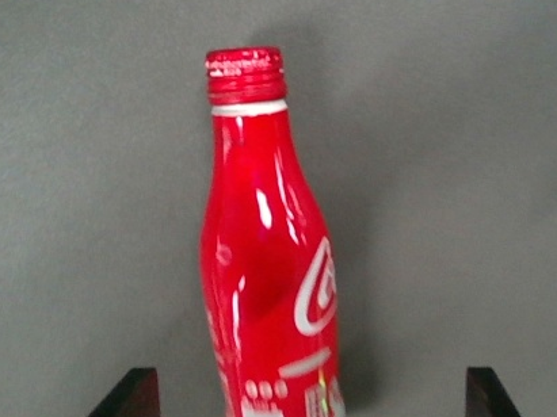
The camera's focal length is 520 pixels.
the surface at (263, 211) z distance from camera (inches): 6.8
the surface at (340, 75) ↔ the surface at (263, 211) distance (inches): 2.8
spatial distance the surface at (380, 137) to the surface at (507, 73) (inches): 2.3
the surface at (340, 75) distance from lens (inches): 8.1
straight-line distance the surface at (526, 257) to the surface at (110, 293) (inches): 7.3
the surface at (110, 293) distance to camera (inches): 9.1
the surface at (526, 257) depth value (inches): 9.1
